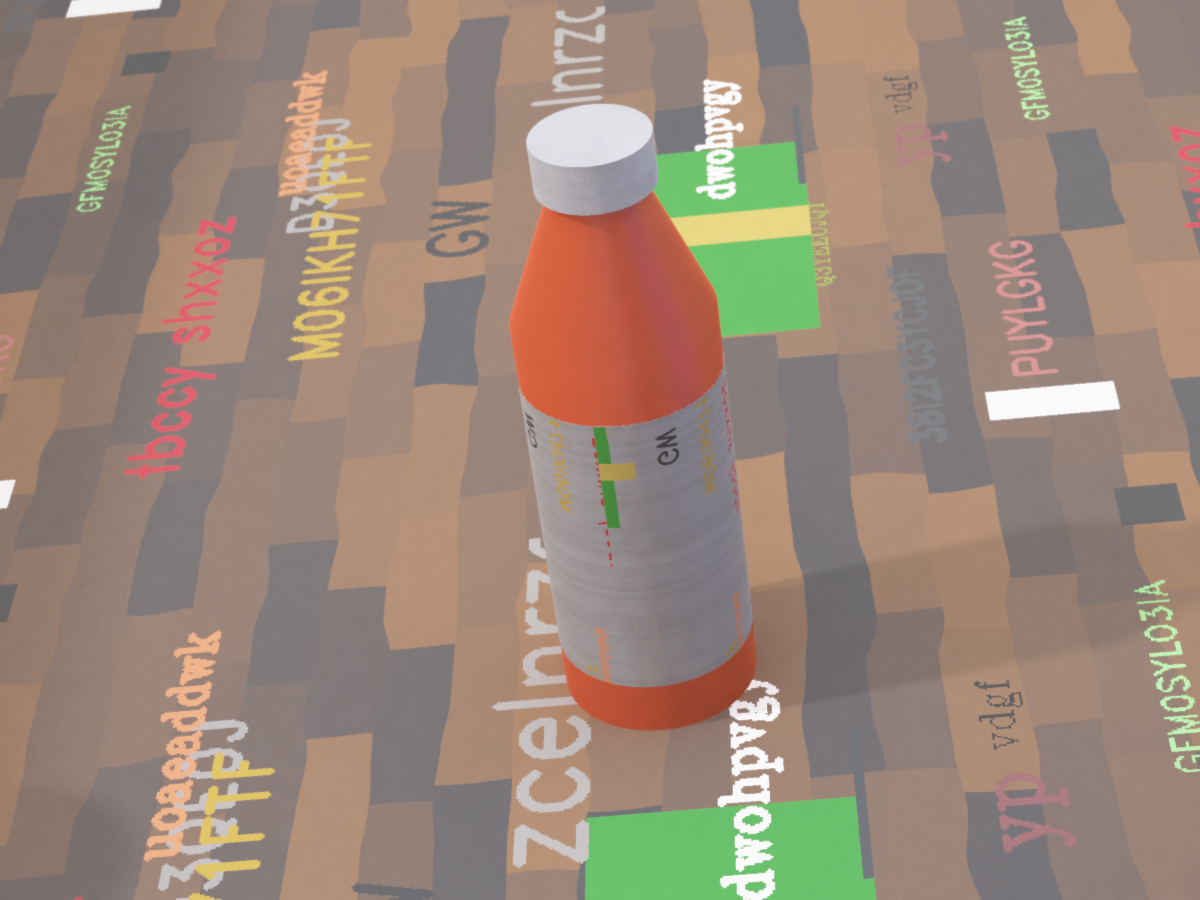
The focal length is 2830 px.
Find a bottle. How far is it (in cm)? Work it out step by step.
Position in the image: (629, 433)
Edges: (526, 429), (729, 405)
Size in pixels = √((729 − 526)² + (429 − 405)²) = 204 px
Physical size ≈ 5.1 cm
Distance = focal length × physical size / size in pixels = 2830 × 5.1 / 204 = 70.7 cm
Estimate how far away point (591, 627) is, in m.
0.725
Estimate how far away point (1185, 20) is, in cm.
102.2
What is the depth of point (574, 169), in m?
0.655
